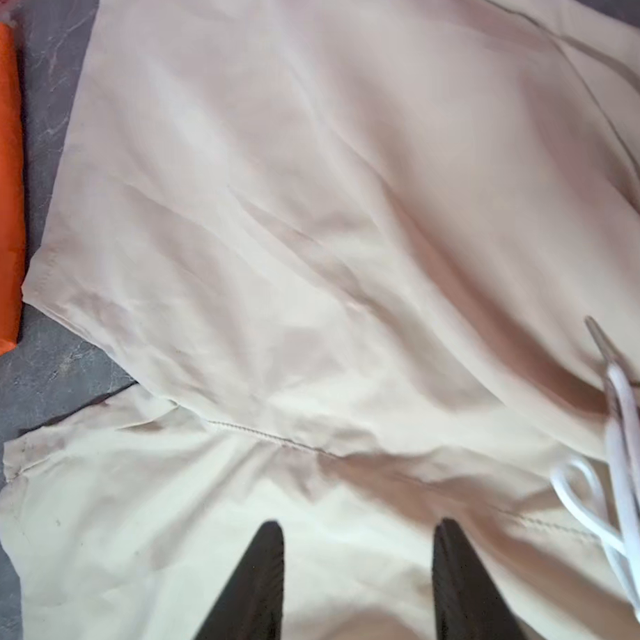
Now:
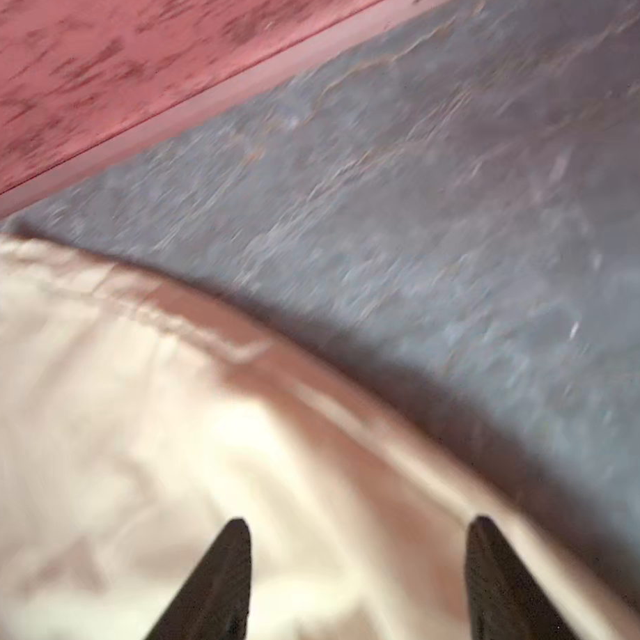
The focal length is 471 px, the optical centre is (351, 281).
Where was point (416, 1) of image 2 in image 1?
out of view
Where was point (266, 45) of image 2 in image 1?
out of view
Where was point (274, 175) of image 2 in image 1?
out of view
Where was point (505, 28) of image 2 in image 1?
out of view
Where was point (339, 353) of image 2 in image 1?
out of view
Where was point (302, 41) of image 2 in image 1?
out of view
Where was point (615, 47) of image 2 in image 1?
out of view
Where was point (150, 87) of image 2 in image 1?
out of view
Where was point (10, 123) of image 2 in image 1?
out of view
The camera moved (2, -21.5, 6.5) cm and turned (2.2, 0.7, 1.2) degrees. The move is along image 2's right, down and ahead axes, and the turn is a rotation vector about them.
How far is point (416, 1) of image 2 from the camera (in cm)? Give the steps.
Match in image 1: out of view, so can't triangulate
Estimated depth ≈ 22.1 cm
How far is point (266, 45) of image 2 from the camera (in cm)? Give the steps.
Match in image 1: out of view, so can't triangulate
Estimated depth ≈ 26.1 cm
